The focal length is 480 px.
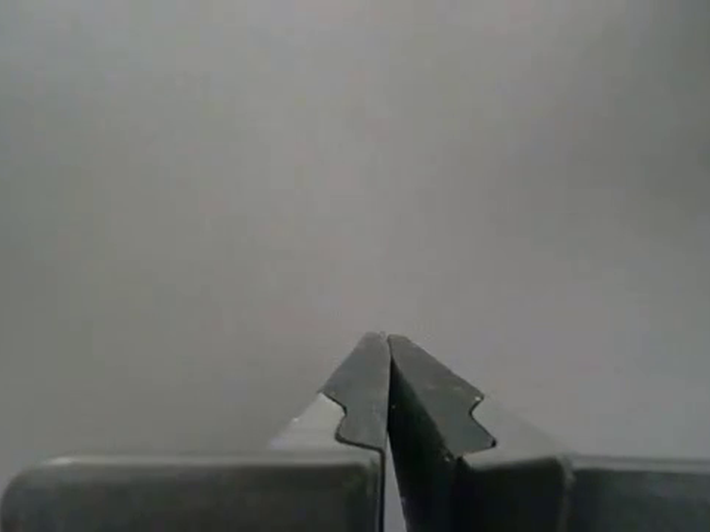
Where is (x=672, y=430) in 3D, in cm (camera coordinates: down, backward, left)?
(6.0, -17.4, -11.5)

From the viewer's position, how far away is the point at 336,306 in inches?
7.20

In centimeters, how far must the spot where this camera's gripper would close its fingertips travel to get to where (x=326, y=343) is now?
7.2

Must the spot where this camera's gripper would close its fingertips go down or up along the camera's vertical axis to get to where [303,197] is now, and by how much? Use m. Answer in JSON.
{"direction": "up", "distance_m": 0.047}

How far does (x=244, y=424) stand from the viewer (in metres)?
0.17

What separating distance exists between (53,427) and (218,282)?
0.245ft

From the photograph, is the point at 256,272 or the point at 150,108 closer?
the point at 256,272

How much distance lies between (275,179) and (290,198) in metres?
0.01

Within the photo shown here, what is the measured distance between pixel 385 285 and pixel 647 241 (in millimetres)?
112

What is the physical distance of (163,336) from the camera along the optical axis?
0.17 meters

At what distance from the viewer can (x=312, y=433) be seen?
0.06m

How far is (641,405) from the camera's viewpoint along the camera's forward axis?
17.7cm

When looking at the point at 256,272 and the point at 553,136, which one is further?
the point at 553,136

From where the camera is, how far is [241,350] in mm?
175

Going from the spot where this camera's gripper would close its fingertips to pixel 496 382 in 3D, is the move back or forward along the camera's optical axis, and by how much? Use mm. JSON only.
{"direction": "forward", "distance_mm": 68}

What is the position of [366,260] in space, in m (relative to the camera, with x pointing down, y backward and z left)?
(-0.002, -0.190, -0.004)

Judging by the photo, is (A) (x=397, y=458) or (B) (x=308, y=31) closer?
(A) (x=397, y=458)

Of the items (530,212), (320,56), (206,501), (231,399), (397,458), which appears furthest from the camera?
(320,56)

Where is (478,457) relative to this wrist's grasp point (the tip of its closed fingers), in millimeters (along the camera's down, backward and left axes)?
(3, 53, -6)

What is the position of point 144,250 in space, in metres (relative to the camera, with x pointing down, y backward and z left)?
(-0.006, -0.186, 0.083)

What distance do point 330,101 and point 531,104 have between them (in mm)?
92

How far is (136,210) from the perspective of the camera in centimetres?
19.2

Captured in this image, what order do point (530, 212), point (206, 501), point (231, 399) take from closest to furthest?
point (206, 501) < point (231, 399) < point (530, 212)

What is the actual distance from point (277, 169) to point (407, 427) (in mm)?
145

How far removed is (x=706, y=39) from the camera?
240 mm

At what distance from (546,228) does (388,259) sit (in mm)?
68

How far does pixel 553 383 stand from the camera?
0.18 metres
